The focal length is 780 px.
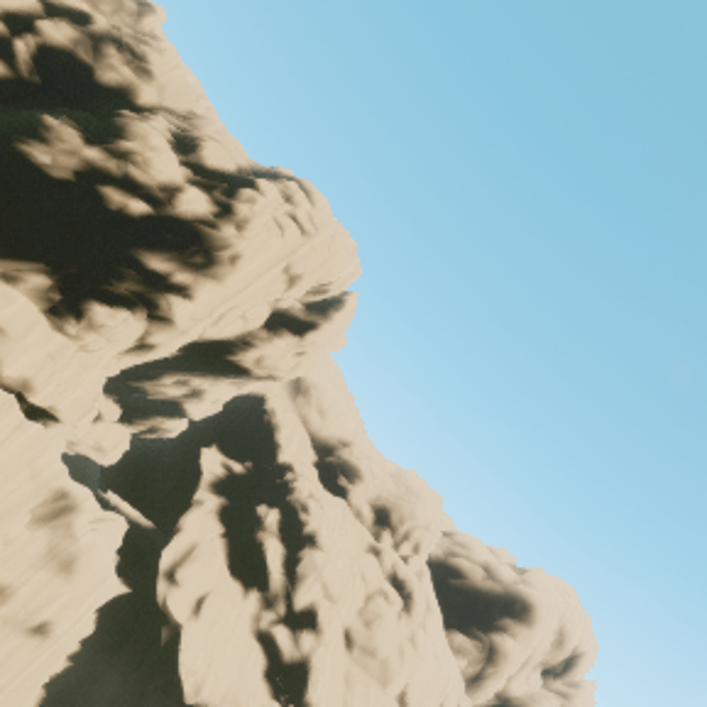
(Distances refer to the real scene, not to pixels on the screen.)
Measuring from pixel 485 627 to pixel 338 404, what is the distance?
25.7 metres

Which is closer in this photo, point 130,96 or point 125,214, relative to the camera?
point 125,214

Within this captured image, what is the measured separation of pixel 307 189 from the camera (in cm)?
4672

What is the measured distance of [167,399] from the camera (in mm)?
53192

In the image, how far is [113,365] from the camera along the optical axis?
4216 cm

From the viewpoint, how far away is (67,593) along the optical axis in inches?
1522

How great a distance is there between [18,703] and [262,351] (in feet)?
68.6

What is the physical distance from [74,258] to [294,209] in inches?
476

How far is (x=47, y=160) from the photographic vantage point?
38169mm

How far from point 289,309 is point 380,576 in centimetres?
2178

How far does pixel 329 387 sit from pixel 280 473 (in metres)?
13.3

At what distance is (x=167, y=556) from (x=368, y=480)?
23085 mm

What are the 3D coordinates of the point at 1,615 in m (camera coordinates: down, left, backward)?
(11.52, 14.96, -36.81)

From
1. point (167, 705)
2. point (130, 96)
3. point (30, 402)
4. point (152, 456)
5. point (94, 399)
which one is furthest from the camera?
point (152, 456)

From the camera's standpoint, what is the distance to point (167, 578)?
4622cm

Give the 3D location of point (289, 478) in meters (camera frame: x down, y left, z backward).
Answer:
(9.49, 4.31, -60.11)

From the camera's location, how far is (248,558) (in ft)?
172

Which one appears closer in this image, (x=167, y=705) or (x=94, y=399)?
(x=94, y=399)

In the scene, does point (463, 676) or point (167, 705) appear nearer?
point (167, 705)

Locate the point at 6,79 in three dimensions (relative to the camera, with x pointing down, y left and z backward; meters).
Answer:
(-13.92, 17.23, -43.70)

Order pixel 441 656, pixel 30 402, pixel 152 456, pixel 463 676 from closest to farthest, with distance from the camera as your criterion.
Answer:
pixel 30 402 → pixel 441 656 → pixel 152 456 → pixel 463 676

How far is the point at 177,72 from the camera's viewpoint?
4966 cm

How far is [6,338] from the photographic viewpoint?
1412 inches
